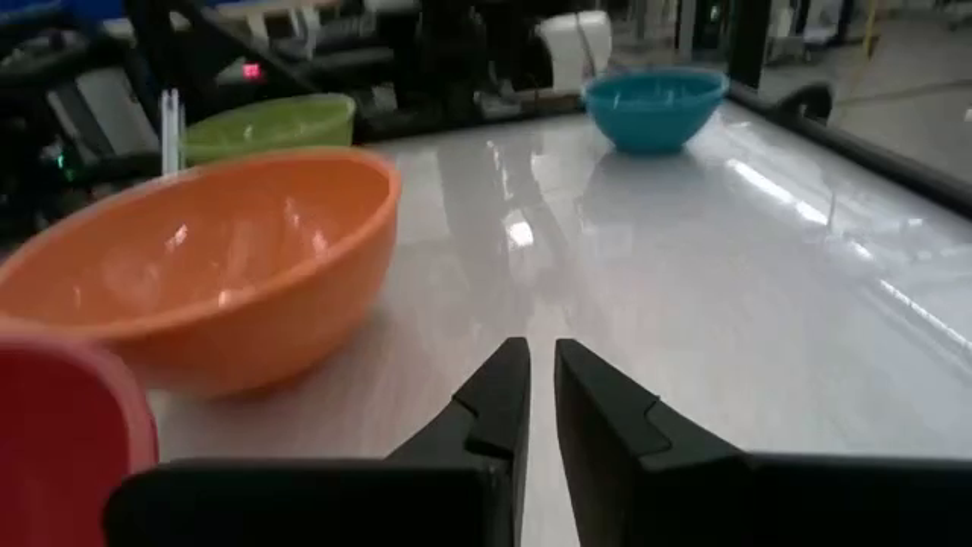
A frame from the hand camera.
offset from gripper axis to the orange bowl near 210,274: Left by 221 mm, down by 74 mm.
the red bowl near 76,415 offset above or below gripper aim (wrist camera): Down by 53 mm.
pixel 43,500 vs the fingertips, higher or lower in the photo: Lower.
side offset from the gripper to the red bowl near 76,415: Left by 159 mm.
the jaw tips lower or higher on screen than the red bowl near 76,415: Higher.
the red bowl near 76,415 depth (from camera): 176 mm.
